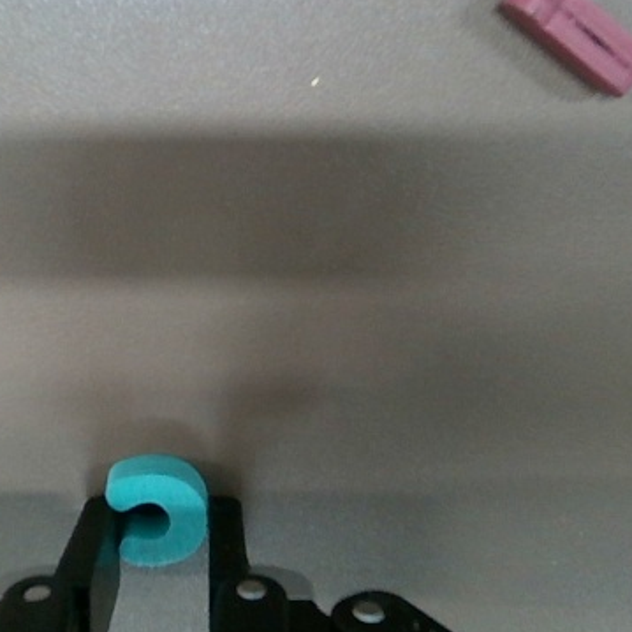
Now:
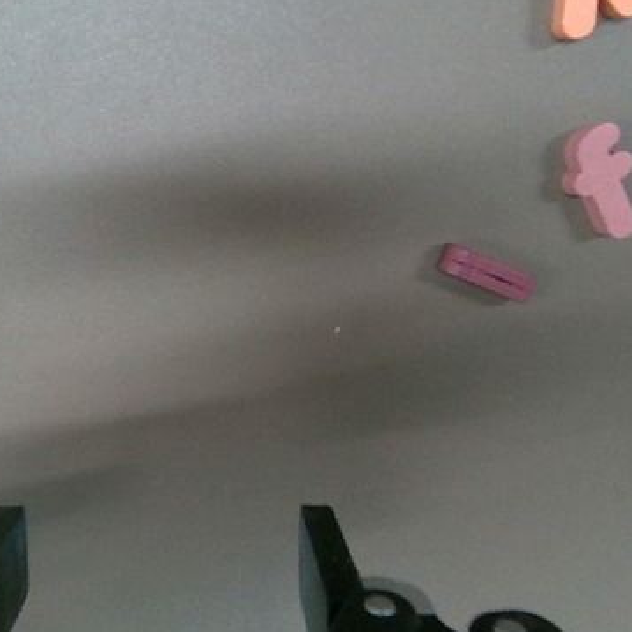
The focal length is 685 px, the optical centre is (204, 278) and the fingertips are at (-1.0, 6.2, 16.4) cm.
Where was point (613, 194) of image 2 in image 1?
out of view
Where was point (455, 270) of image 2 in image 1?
[530, 4]
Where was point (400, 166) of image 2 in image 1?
out of view
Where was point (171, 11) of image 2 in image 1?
out of view
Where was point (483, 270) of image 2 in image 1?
[574, 16]
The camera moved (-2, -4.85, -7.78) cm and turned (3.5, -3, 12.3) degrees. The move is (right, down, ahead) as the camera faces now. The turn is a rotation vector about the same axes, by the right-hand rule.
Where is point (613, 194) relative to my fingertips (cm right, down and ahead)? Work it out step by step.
In image 1: out of view, so can't triangulate
Estimated depth ≈ 18.8 cm
Right of the camera ≈ 11.4 cm
Down from the camera ≈ -2.3 cm
From the fingertips = (right, down, depth) − fingertips = (11.4, -2.3, 18.8) − (-1.0, 6.2, 16.4) = (12.4, -8.5, 2.4) cm
Would the fingertips close on that exact spot? no
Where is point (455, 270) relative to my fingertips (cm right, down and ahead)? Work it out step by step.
In image 1: (530, 4)
Lens distortion: small
Without the rotation = (530, 4) rotated by (-3.5, 3, -12.3) degrees = (504, -21)
Parallax in y = -21 − 270 = -291 px
Pixels from centre = -21 − 278 = -299 px
Depth = (focal length × move down − pixels from centre × move ahead) ÷ parallax = (685 × (-4.85) − (-299) × (-7.78)) ÷ (-291) = (-3322.25 − 2326.22) ÷ (-291) = -5648.47 ÷ (-291) = 19.4 cm
Right of the camera = (x − centre x) × depth ÷ focal length = (455 − 204) × 19.4 ÷ 685 = 7.1 cm
Down from the camera = (y − centre y) × depth ÷ focal length = (270 − 278) × 19.4 ÷ 685 = -0.2 cm
From the fingertips = (right, down, depth) − fingertips = (7.1, -0.2, 19.4) − (-1.0, 6.2, 16.4) = (8.1, -6.4, 3.0) cm
Would the fingertips close on that exact spot? no
